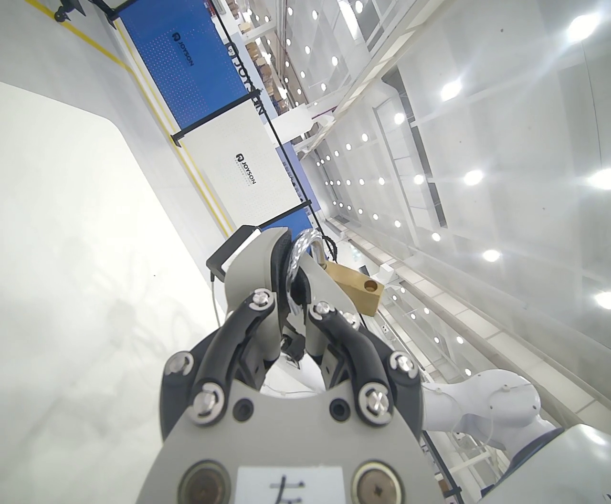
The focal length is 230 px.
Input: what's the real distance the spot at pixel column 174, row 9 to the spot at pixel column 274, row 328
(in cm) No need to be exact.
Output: I'd say 336 cm.
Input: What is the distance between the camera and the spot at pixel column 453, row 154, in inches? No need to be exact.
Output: About 227 in.
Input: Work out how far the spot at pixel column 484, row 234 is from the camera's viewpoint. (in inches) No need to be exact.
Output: The depth is 234 in.
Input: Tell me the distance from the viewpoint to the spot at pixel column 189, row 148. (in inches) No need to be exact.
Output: Looks like 101 in.
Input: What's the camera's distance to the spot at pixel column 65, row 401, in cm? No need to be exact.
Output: I'd say 19 cm.
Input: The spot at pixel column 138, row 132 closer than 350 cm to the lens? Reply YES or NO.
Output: YES.
